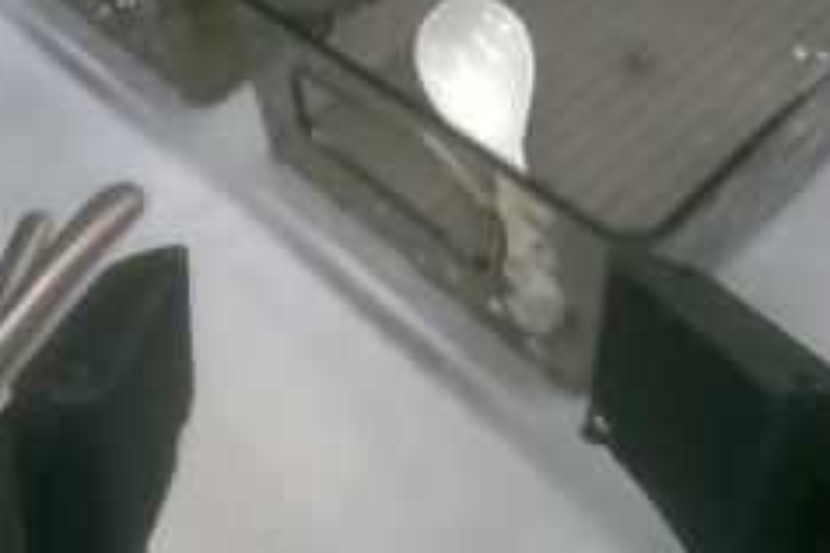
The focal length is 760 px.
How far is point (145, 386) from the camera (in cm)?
7.8
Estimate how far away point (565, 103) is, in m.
0.285
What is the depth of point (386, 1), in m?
0.291
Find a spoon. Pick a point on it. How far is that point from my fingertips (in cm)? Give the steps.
Where the fingertips would meet: at (384, 293), depth ≈ 11.2 cm
Spoon: at (471, 50), depth ≈ 28.1 cm
Forward = object depth - fingertip depth = 28.1 - 11.2 = 16.9 cm
Right of the fingertips ≈ 4.5 cm
Down from the fingertips ≈ -8.0 cm
Straight-line distance = sqrt(forward^2 + right^2 + down^2) = sqrt(16.9^2 + 4.5^2 + (-8.0)^2) = 19.2 cm
